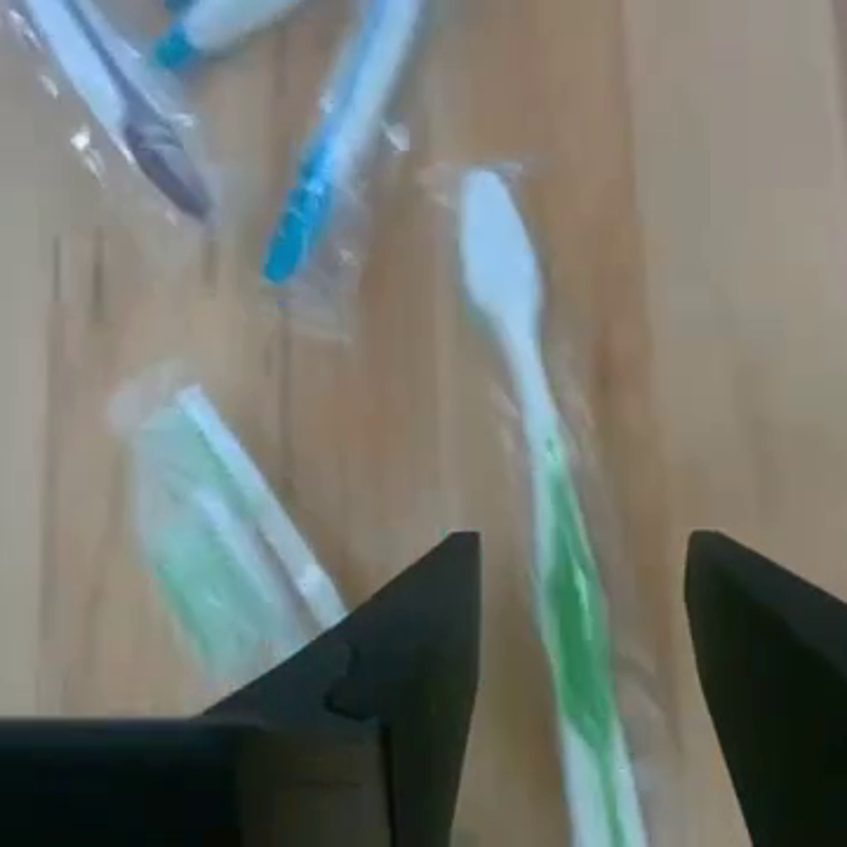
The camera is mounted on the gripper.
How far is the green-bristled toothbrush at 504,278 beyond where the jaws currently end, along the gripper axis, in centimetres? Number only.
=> 6.6
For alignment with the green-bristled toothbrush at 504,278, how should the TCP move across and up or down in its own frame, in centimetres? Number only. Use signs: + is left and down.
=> 1.5, -3.0
